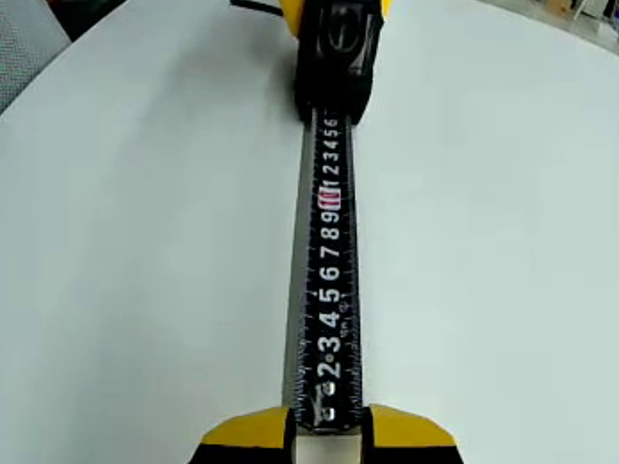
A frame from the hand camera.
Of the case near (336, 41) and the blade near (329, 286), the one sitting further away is the case.
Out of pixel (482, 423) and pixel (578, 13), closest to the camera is pixel (482, 423).
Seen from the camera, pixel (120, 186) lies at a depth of 18.2 centimetres.
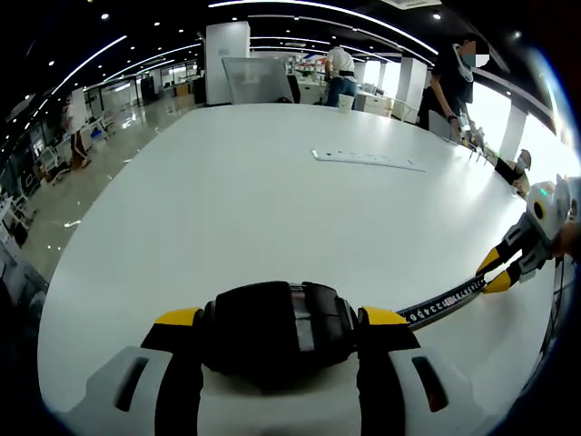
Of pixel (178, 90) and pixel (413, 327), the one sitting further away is pixel (178, 90).
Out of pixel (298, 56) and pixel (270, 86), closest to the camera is pixel (270, 86).
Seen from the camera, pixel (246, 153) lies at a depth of 36.0 centimetres.
